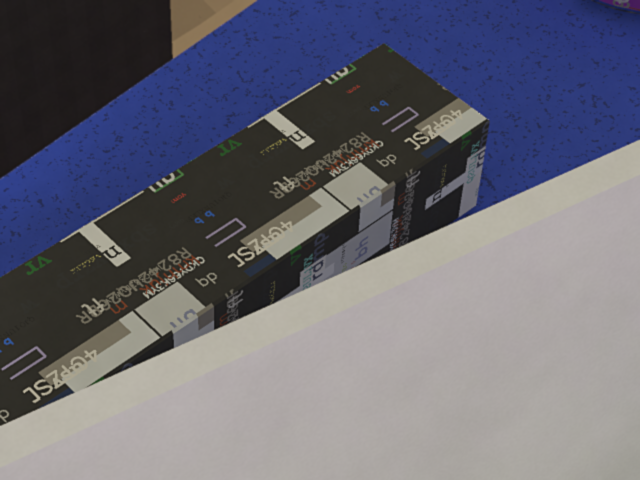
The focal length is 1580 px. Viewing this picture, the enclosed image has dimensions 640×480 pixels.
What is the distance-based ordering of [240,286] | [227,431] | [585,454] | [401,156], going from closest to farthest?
[227,431], [585,454], [240,286], [401,156]

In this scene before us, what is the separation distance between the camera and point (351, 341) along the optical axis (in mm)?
261

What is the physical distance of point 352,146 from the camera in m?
0.460

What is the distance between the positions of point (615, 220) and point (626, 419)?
80 millimetres

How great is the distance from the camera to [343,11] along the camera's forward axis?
558 millimetres

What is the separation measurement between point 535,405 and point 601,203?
0.190 ft

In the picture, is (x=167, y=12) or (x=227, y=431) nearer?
(x=227, y=431)

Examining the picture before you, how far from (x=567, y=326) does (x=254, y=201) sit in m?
0.161

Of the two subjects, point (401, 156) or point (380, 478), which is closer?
point (380, 478)

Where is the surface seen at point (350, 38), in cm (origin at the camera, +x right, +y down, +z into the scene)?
(1.1, -7.0, 54.9)

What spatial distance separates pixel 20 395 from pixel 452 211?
0.155 m

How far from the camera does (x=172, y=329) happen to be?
0.414 meters

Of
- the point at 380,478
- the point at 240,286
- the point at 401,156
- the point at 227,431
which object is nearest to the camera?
the point at 227,431

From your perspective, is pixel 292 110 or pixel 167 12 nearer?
pixel 292 110

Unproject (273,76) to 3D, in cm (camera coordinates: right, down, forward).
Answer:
(-1.6, -5.5, 53.5)

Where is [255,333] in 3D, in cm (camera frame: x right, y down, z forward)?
(-1.0, 1.5, 24.9)

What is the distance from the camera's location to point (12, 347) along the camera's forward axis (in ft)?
1.339

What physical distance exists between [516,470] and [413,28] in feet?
0.825

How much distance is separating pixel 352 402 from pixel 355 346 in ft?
0.054

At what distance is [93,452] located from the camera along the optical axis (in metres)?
0.242

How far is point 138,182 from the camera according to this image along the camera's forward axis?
50.1cm

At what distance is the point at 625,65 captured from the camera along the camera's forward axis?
545mm

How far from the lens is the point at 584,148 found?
0.518m
